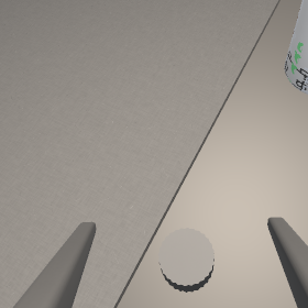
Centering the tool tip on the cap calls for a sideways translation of 3 mm right.
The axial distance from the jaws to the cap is 34 mm.
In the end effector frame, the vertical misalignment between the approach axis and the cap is 43 mm down.
